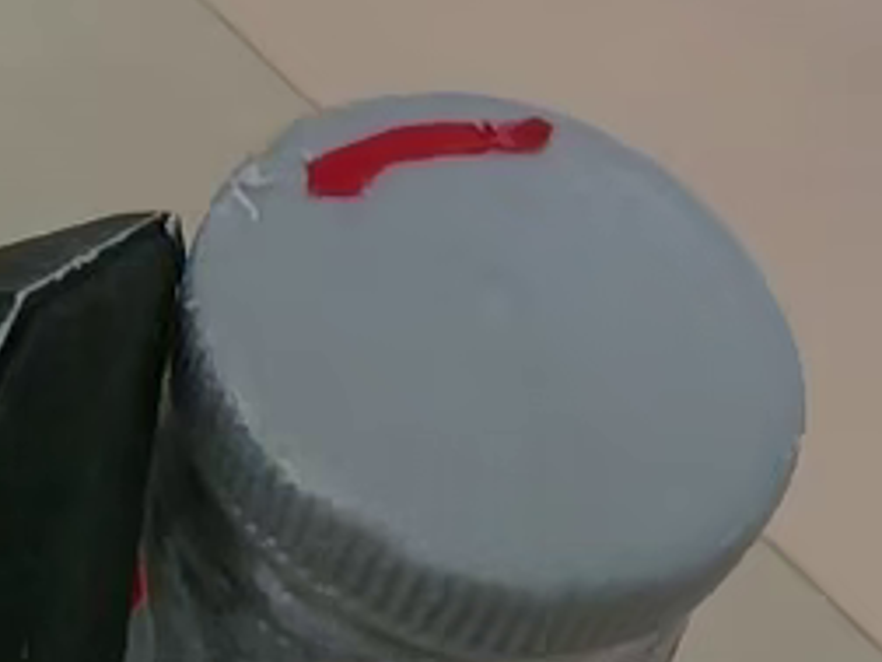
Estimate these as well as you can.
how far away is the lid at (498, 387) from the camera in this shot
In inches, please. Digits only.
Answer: 3.3
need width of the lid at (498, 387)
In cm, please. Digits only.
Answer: 4.2
